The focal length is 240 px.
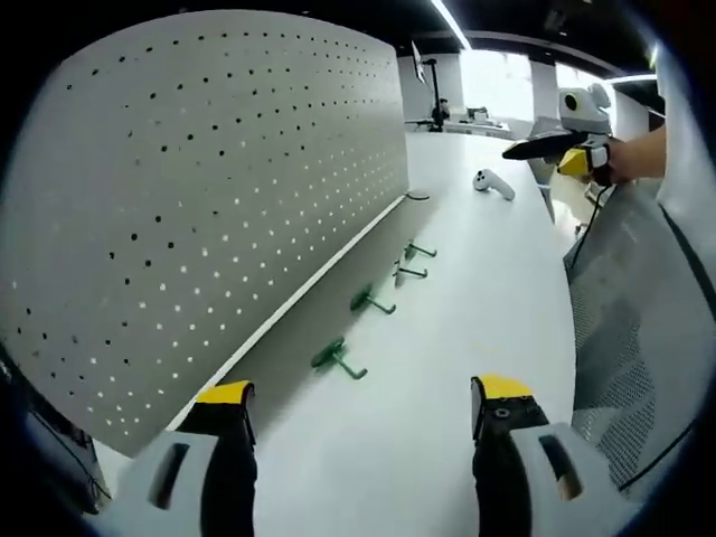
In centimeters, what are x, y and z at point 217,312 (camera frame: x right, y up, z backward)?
(-14.6, -4.0, -20.7)

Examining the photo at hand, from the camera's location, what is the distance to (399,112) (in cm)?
41.9

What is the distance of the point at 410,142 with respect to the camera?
1225 mm

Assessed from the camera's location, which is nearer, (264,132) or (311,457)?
(311,457)

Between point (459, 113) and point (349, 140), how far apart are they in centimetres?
389.7

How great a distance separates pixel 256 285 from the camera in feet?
0.806

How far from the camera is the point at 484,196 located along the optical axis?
50.2 cm

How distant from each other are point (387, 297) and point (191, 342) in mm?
231

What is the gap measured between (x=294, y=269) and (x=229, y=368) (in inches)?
5.87

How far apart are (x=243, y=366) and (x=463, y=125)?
3.718 metres

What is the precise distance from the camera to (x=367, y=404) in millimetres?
189

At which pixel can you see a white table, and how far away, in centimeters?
(470, 302), 26.2 centimeters

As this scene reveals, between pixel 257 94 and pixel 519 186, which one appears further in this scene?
pixel 519 186

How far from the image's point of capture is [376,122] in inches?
14.12

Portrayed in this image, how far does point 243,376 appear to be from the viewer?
222 millimetres

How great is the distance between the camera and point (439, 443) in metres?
0.149

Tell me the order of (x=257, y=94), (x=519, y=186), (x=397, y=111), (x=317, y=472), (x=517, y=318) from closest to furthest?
(x=317, y=472) → (x=257, y=94) → (x=517, y=318) → (x=397, y=111) → (x=519, y=186)

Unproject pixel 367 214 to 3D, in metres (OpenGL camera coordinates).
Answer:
(0.011, 0.106, -0.413)
